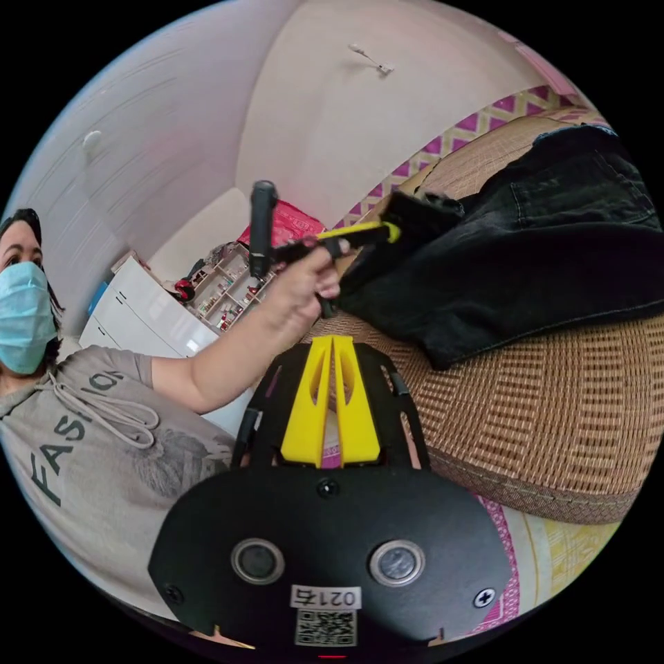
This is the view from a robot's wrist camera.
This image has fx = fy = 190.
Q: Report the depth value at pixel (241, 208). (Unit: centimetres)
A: approx. 307.0 centimetres
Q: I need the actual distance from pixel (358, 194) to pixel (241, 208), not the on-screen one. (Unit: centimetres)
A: approx. 237.2 centimetres
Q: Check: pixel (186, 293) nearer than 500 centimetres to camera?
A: yes
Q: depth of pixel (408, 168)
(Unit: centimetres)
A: approx. 153.9 centimetres
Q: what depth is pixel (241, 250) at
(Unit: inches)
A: approx. 122.9 inches
